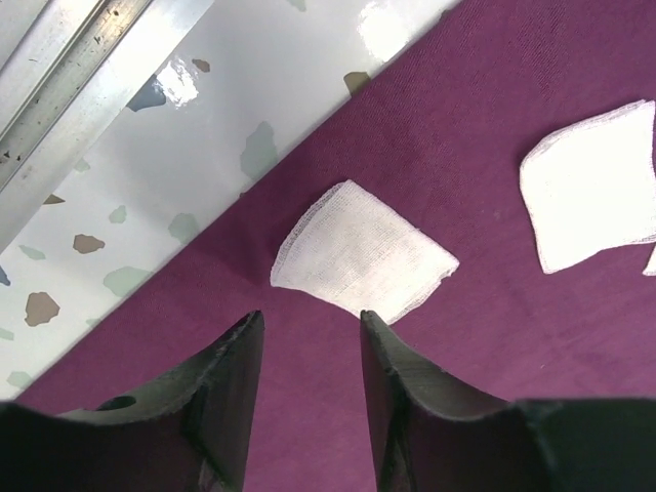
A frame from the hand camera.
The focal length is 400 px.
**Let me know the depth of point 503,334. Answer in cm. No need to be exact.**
~20 cm

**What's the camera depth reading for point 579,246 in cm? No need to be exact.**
~17 cm

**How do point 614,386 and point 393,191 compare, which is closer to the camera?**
Point 393,191

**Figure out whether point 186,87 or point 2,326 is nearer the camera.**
Point 186,87

